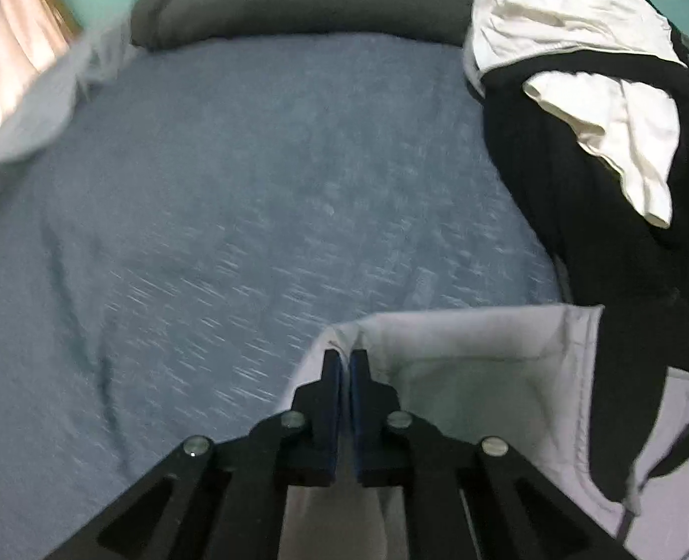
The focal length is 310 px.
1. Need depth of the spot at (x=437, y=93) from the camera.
around 9.6 in
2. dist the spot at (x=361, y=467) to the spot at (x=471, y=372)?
around 3.3 in
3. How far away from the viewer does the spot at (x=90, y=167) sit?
around 11.5 in
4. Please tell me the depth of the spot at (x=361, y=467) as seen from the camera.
around 2.6 in
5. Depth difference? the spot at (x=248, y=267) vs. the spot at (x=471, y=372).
around 2.1 in
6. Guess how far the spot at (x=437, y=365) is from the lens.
around 5.2 in
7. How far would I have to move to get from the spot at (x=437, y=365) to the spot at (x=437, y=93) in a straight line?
around 9.7 in
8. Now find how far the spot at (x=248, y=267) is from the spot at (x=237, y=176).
around 3.4 in
